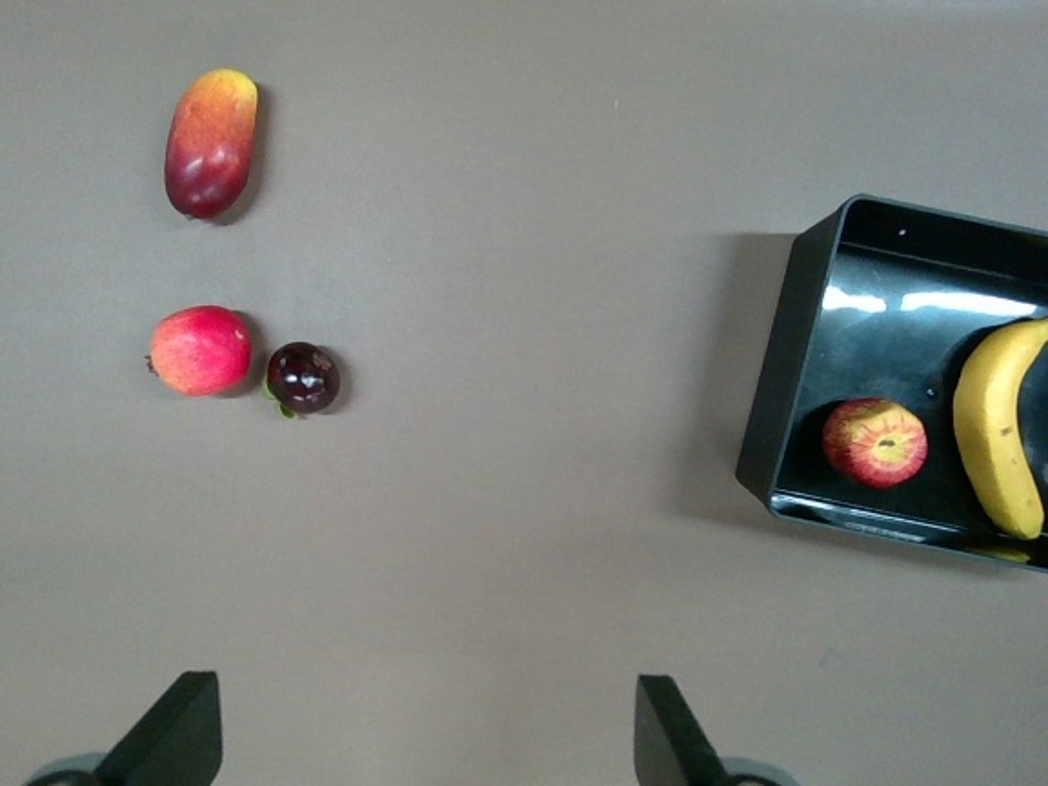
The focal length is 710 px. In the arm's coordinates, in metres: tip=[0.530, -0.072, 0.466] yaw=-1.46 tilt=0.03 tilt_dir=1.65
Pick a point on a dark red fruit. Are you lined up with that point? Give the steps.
Dark red fruit: pixel (302, 381)
Going straight down, the gripper lands at: (477, 467)
Offset right in the picture ≈ -0.140 m
Offset up in the picture ≈ 0.080 m
Picture right, in the arm's axes = (cos(yaw), sin(yaw)) = (cos(-1.46), sin(-1.46)) = (0.111, -0.994)
Picture up, in the arm's axes = (-sin(yaw), cos(yaw)) = (0.994, 0.111)
Move = offset right × picture right + offset up × picture up = -0.140 × (0.111, -0.994) + 0.080 × (0.994, 0.111) = (0.064, 0.148) m
Target = tip + move = (0.530, -0.072) + (0.064, 0.148) = (0.594, 0.076) m
Length of the move = √(0.064² + 0.148²) = 0.161 m
Lined up (within 0.02 m)? 0.161 ≥ 0.02, so no
